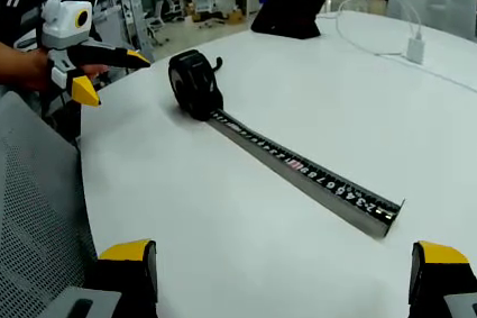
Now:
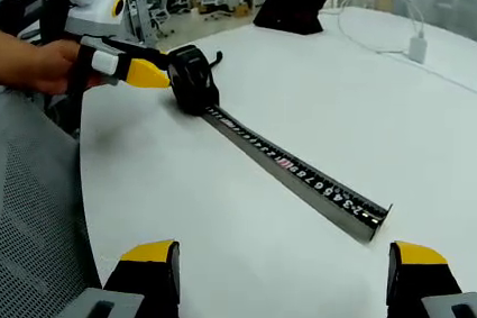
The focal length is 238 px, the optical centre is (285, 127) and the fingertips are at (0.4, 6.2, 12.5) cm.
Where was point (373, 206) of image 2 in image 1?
[386, 203]
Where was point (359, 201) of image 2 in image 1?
[372, 199]
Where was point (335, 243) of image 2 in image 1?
[348, 240]
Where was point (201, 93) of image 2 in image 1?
[204, 98]
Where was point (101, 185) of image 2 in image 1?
[104, 191]
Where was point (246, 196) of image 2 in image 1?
[256, 198]
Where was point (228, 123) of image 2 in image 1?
[234, 126]
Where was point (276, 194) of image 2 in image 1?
[286, 195]
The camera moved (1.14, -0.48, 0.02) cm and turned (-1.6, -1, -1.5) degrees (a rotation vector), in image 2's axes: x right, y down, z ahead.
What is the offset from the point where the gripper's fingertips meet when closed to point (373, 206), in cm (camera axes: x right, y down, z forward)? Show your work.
Match in image 1: (386, 203)
Lens distortion: too large to triangulate
Depth ≈ 16.7 cm
Right of the camera ≈ 6.7 cm
Down from the camera ≈ 6.1 cm
Offset = (right, down, depth) - fingertips = (6.7, 6.1, 16.7) - (0.4, 6.2, 12.5) = (6.3, -0.1, 4.2) cm
Between the fingers? no
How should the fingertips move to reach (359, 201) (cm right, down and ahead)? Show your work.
Match in image 1: (372, 199)
Lens distortion: too large to triangulate
Depth ≈ 17.3 cm
Right of the camera ≈ 5.8 cm
Down from the camera ≈ 5.8 cm
Offset = (right, down, depth) - fingertips = (5.8, 5.8, 17.3) - (0.4, 6.2, 12.5) = (5.4, -0.4, 4.8) cm
Between the fingers? no
